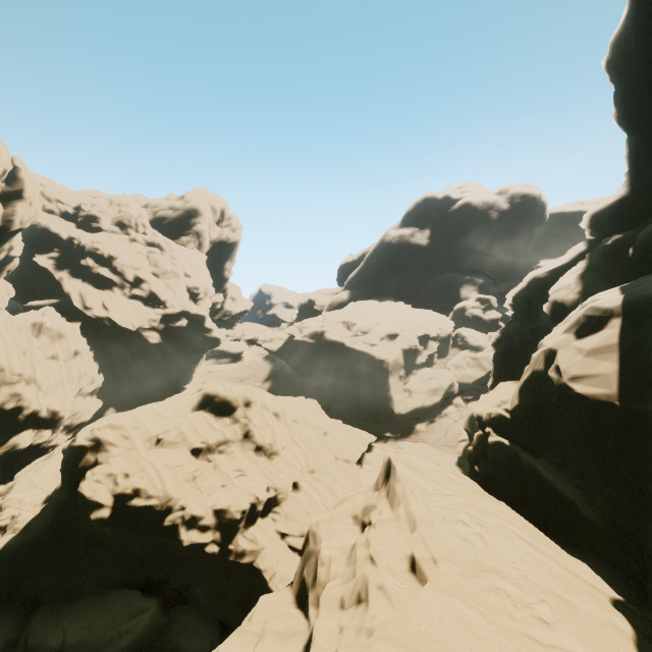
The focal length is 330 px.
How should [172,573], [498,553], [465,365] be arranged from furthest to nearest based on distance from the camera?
[465,365] → [172,573] → [498,553]

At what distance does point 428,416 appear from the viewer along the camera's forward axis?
147 feet

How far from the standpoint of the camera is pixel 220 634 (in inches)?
690

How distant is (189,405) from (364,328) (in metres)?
37.6

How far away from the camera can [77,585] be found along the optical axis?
18.1m

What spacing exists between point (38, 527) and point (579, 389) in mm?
28425

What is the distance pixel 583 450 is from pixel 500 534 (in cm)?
724

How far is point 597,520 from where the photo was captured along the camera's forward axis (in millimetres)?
12484

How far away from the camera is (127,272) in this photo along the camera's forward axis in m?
55.4

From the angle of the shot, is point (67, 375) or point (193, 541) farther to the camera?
point (67, 375)

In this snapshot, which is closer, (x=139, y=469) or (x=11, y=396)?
(x=139, y=469)

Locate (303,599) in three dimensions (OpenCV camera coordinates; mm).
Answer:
(-806, 9616, 11461)

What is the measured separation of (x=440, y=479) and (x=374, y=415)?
35.9m

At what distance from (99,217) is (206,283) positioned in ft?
74.2

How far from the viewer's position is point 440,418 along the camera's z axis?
4481 centimetres

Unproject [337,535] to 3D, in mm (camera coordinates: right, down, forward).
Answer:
(437, 7802, 12148)

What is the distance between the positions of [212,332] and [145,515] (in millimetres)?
41600

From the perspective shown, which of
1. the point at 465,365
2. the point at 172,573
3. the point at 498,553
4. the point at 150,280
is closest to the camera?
the point at 498,553

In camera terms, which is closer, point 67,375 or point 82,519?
point 82,519

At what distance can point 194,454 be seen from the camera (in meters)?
20.0

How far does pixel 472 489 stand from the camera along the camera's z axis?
40.0 feet

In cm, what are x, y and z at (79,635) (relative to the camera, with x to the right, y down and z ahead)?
(-1219, 1532, 1616)

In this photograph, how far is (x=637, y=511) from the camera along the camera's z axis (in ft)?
36.0
